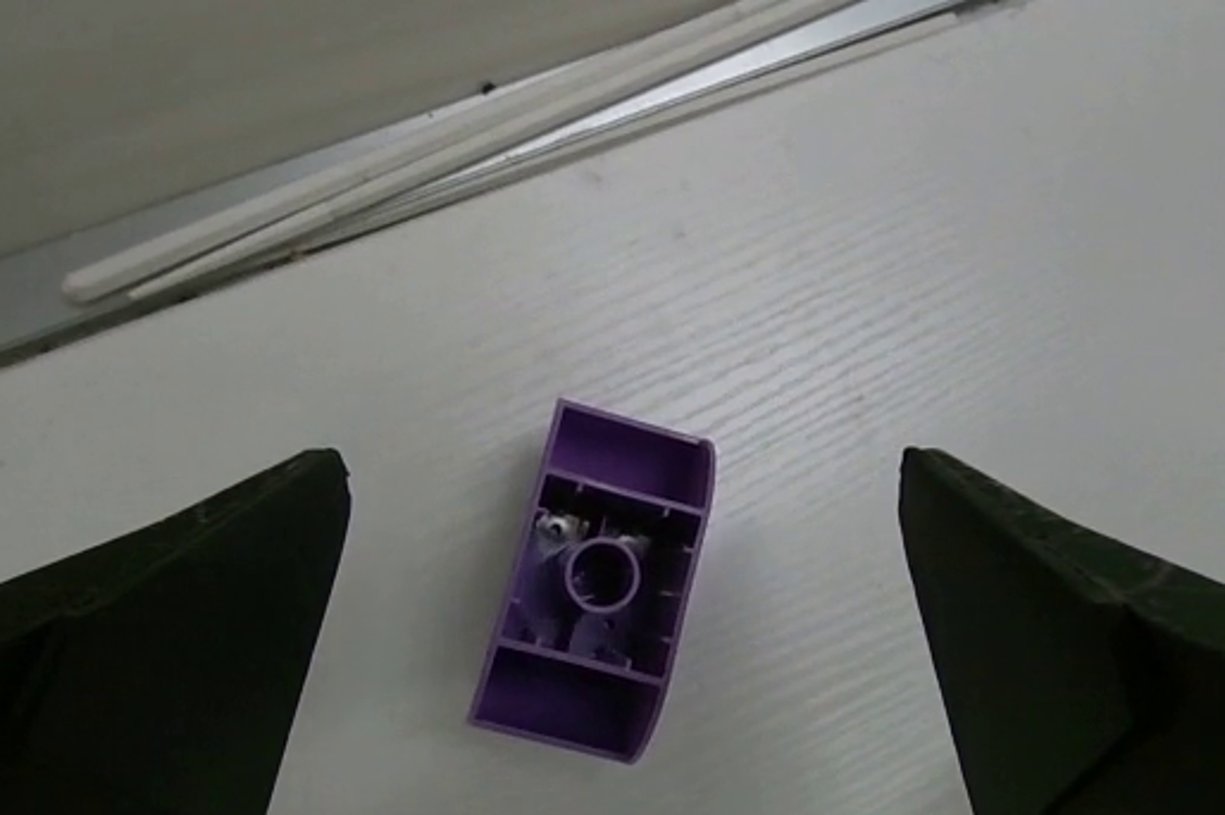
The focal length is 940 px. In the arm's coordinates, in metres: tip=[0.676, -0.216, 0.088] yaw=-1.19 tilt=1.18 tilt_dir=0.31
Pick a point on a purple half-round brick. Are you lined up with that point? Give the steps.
Purple half-round brick: pixel (594, 599)
Spot straight below the gripper: (599, 492)
Error right in the picture: about 0.001 m
Error up in the picture: about -0.019 m
Picture right, in the arm's axes = (cos(yaw), sin(yaw)) = (cos(-1.19), sin(-1.19)) = (0.372, -0.928)
Picture up, in the arm's axes = (-sin(yaw), cos(yaw)) = (0.928, 0.372)
Move = error right * picture right + error up * picture up = 0.001 * (0.372, -0.928) + (-0.019) * (0.928, 0.372) = (-0.017, -0.008) m
New position = tip + move = (0.676, -0.216) + (-0.017, -0.008) = (0.659, -0.224) m
Distance to move = sqrt((-0.017)^2 + (-0.008)^2) = 0.019 m
Lined up (within 0.02 m)? 0.019 < 0.02, so yes
